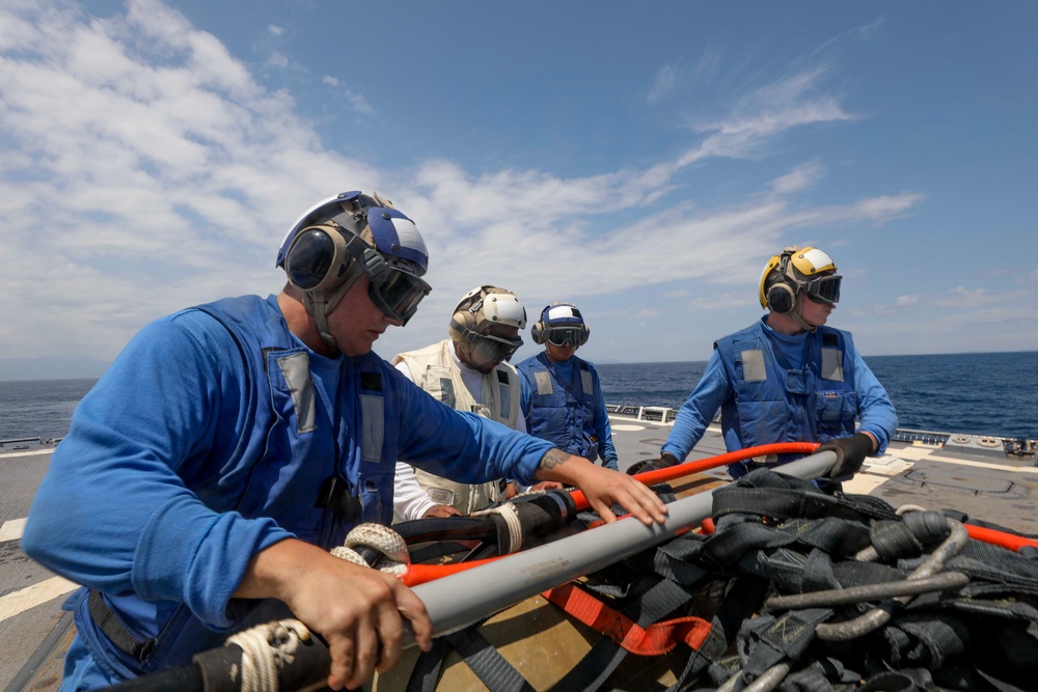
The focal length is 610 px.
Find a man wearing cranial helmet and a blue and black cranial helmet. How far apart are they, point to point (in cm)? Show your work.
Man wearing cranial helmet: at (790, 378), depth ≈ 211.2 cm
Blue and black cranial helmet: at (354, 255), depth ≈ 116.7 cm
Gap across the image ≈ 128.2 cm
Depth gap = 211.2 - 116.7 = 94.5 cm
Distance = √(gap across the image² + depth gap²) = √(128.2² + 94.5²) = 159.3 cm
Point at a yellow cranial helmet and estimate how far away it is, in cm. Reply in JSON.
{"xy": [798, 279], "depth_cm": 202.7}
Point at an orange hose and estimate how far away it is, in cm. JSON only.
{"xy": [646, 479], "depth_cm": 135.1}
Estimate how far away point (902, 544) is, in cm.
85.7
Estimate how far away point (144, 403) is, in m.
0.862
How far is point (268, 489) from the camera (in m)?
1.011
